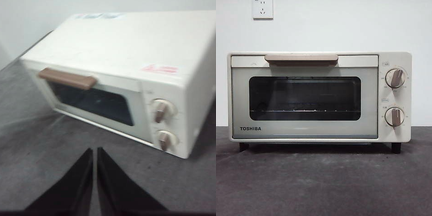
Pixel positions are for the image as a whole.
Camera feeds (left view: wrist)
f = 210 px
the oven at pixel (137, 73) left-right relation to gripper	right
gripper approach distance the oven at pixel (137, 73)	19.8 cm
